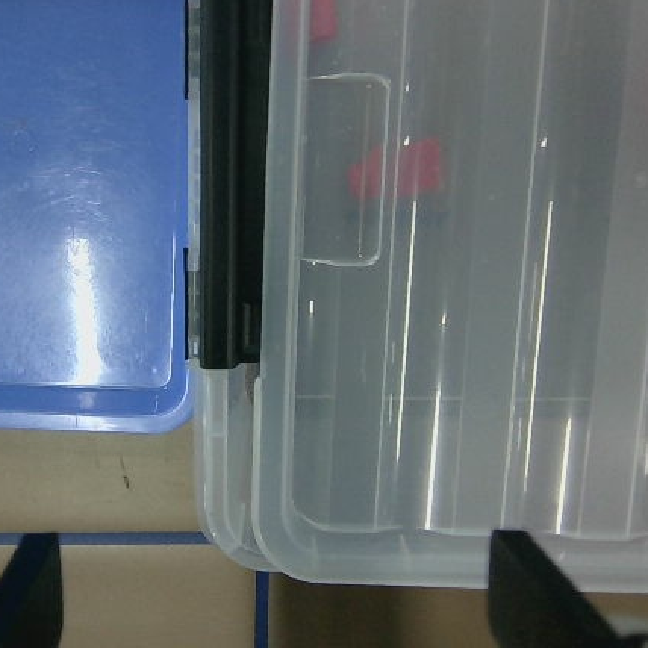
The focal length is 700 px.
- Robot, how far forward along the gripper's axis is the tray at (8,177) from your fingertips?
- 336 millimeters
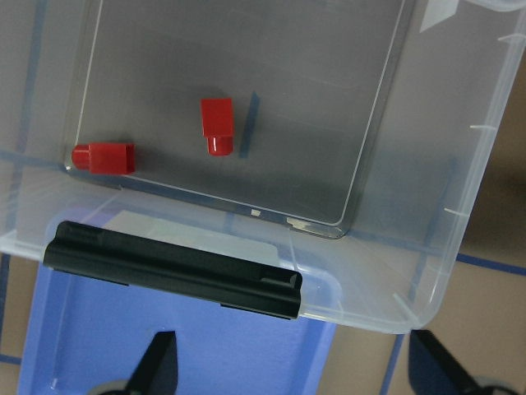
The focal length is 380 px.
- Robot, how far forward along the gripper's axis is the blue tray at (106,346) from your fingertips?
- 281 millimeters
